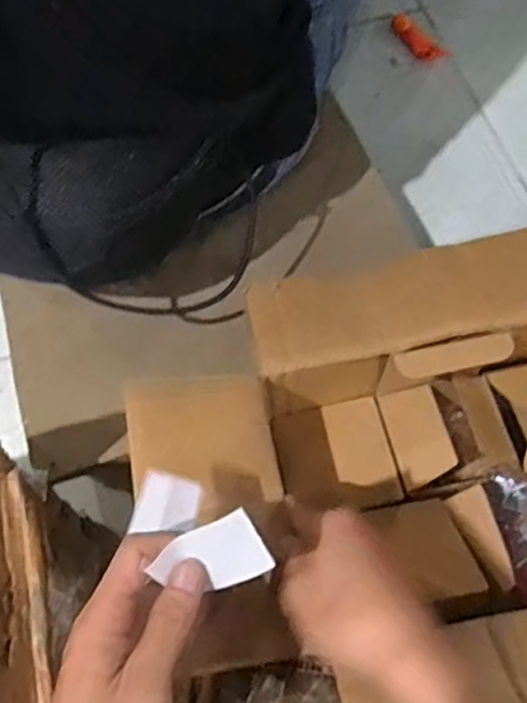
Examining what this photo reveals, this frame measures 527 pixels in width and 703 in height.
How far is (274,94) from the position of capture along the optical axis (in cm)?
49.5

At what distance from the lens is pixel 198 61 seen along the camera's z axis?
45.4 centimetres

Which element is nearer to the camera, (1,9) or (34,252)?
(1,9)

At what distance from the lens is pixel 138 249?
49.4 centimetres

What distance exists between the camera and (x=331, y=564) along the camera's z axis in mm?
328

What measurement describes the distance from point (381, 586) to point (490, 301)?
28.1 centimetres

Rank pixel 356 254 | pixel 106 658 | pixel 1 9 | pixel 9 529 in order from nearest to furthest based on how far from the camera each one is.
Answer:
pixel 106 658, pixel 1 9, pixel 9 529, pixel 356 254

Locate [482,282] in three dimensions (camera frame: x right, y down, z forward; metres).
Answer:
(0.181, -0.057, 0.519)

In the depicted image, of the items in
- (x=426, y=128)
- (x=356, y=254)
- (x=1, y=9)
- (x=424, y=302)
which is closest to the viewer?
(x=1, y=9)

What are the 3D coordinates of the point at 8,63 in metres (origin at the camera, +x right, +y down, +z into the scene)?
(-0.160, -0.180, 0.399)

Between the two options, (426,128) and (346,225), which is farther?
(426,128)

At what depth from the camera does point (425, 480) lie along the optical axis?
504 millimetres

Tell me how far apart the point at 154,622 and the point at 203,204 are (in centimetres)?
34.5

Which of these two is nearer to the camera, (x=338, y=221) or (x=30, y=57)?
(x=30, y=57)

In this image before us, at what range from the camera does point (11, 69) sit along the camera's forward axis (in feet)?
1.320

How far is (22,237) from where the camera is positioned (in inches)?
18.02

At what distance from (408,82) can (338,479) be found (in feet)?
1.843

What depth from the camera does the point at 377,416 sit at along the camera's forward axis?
0.540 meters

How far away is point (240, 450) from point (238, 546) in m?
0.141

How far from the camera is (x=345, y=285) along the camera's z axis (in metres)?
0.538

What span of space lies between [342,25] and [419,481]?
45.7 cm

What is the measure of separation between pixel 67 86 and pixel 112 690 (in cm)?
36.7

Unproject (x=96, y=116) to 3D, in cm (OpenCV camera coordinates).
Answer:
(-11.7, -16.5, 44.4)
